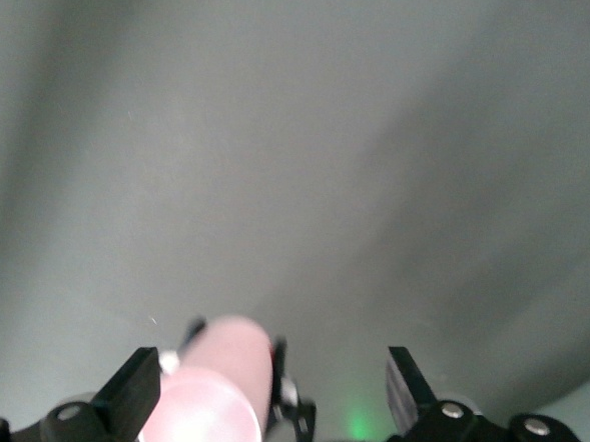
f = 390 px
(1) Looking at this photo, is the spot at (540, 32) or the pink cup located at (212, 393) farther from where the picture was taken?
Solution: spot at (540, 32)
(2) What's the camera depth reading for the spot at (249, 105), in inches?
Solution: 22.0
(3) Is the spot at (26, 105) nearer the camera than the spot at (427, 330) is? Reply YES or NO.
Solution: YES
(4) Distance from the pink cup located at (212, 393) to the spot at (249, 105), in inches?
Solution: 16.7
